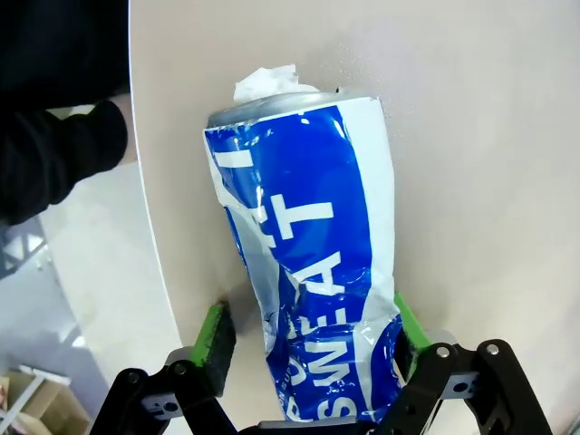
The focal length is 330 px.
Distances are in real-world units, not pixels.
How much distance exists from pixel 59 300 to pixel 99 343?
277mm

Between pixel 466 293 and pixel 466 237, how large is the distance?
0.03m

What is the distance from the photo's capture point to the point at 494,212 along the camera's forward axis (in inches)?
5.04

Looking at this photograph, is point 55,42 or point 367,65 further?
point 55,42

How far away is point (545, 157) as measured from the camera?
0.12 meters

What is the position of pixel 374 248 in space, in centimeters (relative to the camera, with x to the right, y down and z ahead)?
(2.4, 0.8, 9.3)

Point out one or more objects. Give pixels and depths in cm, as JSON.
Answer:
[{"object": "blue can", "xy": [313, 236], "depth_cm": 9.0}]

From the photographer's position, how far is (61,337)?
131.9 cm

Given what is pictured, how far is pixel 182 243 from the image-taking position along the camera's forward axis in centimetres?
14.1

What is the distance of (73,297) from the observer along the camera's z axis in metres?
1.22

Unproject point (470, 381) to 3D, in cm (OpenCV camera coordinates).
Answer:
(6.0, 5.3, 8.9)

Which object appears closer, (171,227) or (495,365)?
(495,365)

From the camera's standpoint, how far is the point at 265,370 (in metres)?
0.16

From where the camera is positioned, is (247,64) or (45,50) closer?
(247,64)

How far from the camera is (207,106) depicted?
0.12 m

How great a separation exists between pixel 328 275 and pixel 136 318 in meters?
1.35

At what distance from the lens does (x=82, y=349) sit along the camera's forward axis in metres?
1.32

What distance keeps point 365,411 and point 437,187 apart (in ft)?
0.31
